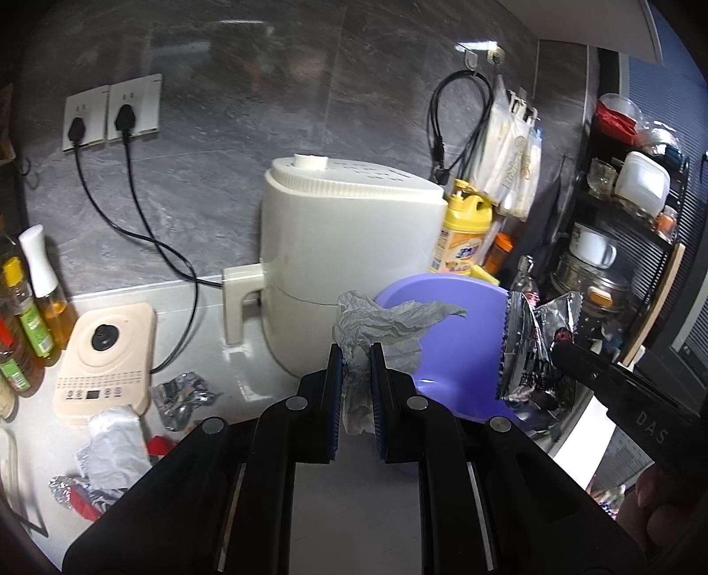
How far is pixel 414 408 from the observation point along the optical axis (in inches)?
2.98

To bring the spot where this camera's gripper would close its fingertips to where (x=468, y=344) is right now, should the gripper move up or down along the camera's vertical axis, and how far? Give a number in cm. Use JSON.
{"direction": "down", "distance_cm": 4.1}

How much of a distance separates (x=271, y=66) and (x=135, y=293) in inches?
16.68

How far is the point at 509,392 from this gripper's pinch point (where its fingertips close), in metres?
0.102

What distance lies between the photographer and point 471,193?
1.724 ft

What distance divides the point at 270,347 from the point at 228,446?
1.115ft

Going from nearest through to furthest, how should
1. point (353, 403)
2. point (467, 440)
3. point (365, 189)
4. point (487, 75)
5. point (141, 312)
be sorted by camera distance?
point (467, 440), point (353, 403), point (365, 189), point (141, 312), point (487, 75)

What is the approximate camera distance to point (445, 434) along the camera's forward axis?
0.208 ft

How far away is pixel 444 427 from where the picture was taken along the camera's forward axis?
6.6 cm

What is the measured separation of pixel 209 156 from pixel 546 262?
0.775 m

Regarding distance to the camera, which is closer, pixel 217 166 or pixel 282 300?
pixel 282 300

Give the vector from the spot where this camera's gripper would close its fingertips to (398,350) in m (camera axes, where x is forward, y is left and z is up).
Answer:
(0.003, -0.023, 0.001)

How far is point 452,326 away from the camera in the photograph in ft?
1.018

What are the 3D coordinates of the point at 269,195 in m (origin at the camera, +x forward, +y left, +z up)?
(0.263, 0.087, 0.092)

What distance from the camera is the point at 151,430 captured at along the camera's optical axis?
0.221 metres

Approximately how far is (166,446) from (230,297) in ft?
0.634

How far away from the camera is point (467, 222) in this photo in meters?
0.532

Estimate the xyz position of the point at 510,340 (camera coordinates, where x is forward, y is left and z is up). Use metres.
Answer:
(0.139, -0.093, -0.033)

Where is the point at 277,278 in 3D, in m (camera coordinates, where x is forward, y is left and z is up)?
(0.285, 0.082, 0.006)

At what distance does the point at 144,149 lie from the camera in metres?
0.267

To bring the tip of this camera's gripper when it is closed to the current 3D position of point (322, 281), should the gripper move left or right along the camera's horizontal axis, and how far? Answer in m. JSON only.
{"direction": "left", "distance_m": 0.029}

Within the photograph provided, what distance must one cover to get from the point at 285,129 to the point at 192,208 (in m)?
0.186

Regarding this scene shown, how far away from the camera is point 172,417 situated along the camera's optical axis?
0.223 metres

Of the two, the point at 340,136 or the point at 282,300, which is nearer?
the point at 282,300

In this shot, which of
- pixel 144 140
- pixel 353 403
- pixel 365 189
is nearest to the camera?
pixel 353 403

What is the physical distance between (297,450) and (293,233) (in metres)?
0.203

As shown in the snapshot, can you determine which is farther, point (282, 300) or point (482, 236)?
point (482, 236)
